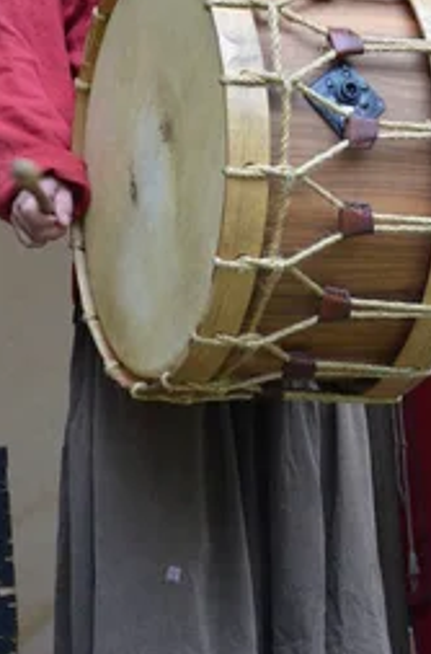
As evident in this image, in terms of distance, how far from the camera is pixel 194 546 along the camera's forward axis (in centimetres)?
669

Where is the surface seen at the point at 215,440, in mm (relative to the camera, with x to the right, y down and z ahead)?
(0, 157, 6787)

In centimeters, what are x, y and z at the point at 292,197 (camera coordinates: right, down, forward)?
(10, -16, 602)

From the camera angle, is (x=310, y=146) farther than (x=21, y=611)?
No

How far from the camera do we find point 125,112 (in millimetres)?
6534

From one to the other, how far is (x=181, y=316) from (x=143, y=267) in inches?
9.9

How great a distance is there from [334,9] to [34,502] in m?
2.91

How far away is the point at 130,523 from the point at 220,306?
771mm

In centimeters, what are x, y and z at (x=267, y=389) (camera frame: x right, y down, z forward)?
(7, 8, 629)

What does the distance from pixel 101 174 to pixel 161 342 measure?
1.70 ft

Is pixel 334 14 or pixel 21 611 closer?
pixel 334 14

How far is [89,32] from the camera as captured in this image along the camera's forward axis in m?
6.75

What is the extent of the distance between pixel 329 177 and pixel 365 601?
1.08 m

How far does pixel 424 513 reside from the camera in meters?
10.0

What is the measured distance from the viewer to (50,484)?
911 centimetres

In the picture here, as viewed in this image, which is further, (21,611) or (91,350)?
(21,611)

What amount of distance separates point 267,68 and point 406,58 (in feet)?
1.02

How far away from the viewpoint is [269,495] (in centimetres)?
684

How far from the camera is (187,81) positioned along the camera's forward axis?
6216mm

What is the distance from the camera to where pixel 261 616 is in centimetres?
686

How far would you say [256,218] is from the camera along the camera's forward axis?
19.6 ft
